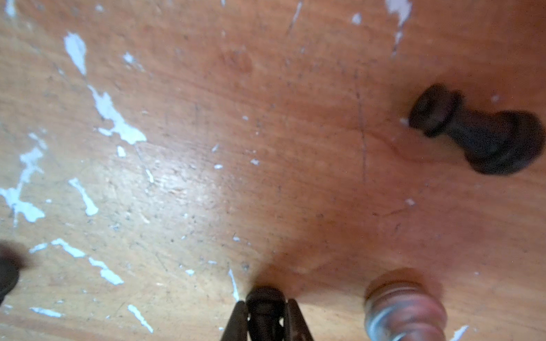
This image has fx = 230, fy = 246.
Operator: How far does the camera sit from point (49, 57)?
(A) 0.10 m
(B) 0.07 m
Robot: (B)
Operator: Point (484, 29) from point (402, 195), distance?
(A) 0.08 m
(B) 0.05 m
(C) 0.03 m
Robot: (B)
Operator: Are the camera and point (91, 82) separated by more than 0.033 m?
(A) Yes
(B) No
Robot: (A)
Operator: I want to know how far point (128, 29) is from point (91, 82).
(A) 0.06 m
(B) 0.02 m
(C) 0.11 m
(D) 0.03 m
Robot: (B)
Operator: Determine the distance from point (442, 170) to point (49, 57).
(A) 0.13 m
(B) 0.09 m
(C) 0.28 m
(D) 0.19 m
Robot: (A)
Operator: Tell me the distance from the camera to point (128, 29).
(A) 0.07 m
(B) 0.14 m
Robot: (A)
